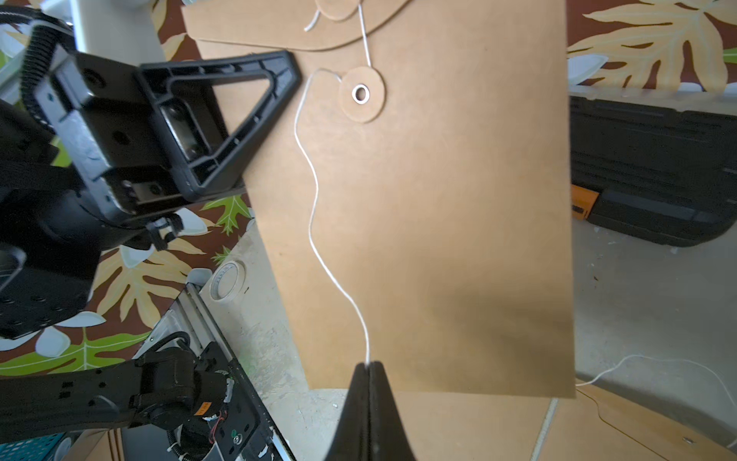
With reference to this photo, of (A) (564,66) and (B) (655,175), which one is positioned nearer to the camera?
(A) (564,66)

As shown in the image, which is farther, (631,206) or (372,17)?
(631,206)

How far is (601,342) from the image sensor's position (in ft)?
0.961

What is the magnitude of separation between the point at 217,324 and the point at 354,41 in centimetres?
60.5

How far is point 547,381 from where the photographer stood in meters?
0.143

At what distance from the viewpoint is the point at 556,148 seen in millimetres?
112

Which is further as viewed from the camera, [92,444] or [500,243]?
[92,444]

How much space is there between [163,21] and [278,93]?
1.801ft

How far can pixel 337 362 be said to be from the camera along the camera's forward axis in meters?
0.181

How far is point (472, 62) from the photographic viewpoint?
111 mm

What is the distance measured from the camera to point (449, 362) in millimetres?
156

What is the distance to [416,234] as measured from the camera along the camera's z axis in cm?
14.0

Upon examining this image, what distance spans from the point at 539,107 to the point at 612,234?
341 millimetres

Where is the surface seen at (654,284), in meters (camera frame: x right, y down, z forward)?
(0.333, 0.059, 0.298)

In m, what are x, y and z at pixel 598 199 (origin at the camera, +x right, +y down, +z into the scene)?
(0.278, -0.034, 0.309)

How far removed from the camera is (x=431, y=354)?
157 millimetres

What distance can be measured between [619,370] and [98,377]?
1.972 feet

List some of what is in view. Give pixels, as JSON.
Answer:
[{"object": "white string", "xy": [309, 228]}]
